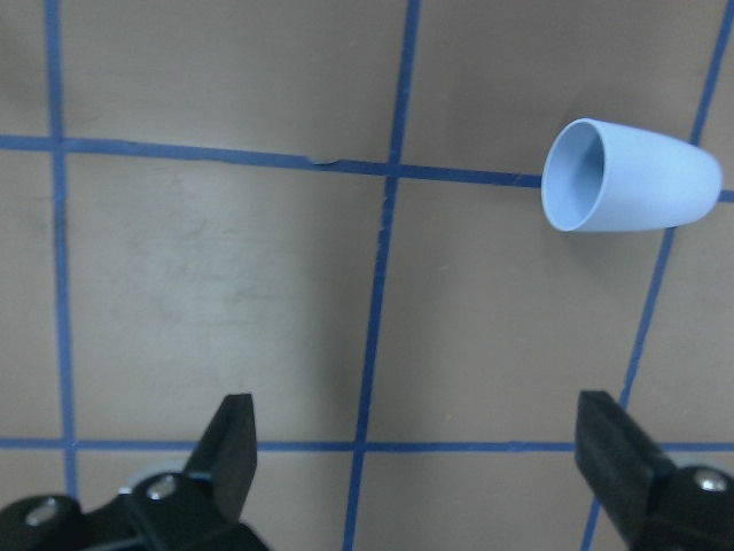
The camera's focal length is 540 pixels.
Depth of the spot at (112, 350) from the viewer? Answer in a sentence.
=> Its depth is about 0.419 metres.
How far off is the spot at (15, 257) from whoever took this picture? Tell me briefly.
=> Maybe 0.390 metres.
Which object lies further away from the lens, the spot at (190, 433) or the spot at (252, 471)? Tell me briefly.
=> The spot at (190, 433).
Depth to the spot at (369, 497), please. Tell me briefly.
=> Depth: 0.488 metres.
